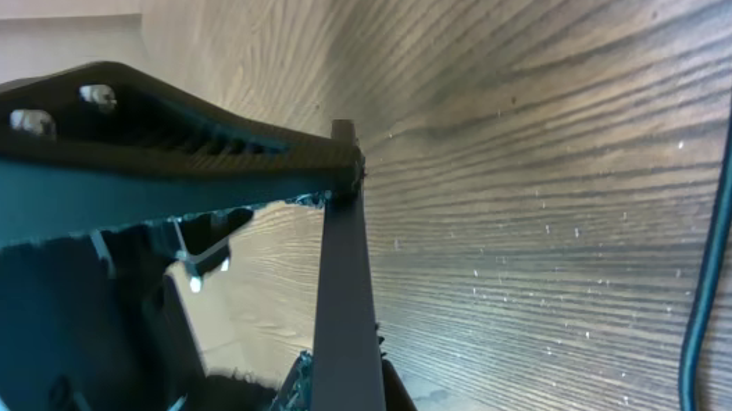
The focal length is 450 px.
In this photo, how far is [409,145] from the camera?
0.243 metres

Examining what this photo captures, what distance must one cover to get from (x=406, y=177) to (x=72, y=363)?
18.0cm

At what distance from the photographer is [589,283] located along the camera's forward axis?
17.3 cm

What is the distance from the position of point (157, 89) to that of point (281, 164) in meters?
0.046

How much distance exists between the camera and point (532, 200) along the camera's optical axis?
18.4 cm

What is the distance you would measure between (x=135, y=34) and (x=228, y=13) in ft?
1.682

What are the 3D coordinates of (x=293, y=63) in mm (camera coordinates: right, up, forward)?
(-53, 104, 331)

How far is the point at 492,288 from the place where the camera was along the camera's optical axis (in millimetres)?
219

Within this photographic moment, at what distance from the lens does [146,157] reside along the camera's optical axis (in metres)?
0.083

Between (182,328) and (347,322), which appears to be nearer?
(347,322)

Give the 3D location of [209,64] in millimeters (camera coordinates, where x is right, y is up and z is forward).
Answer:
(-178, 160, 510)

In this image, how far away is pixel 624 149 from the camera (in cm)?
14.8

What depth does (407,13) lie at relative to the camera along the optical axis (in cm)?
21.6

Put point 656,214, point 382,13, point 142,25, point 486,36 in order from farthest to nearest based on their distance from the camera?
point 142,25 → point 382,13 → point 486,36 → point 656,214

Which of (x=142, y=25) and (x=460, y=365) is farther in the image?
(x=142, y=25)

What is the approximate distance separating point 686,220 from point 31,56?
91.6 centimetres

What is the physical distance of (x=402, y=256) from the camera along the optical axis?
0.917 ft

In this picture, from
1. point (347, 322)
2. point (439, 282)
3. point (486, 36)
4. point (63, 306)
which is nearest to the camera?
point (347, 322)

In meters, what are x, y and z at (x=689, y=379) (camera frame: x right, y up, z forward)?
(0.106, -0.057, 0.147)

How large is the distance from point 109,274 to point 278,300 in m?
0.422

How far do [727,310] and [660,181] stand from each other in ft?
0.141

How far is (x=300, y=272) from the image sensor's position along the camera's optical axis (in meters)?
0.446
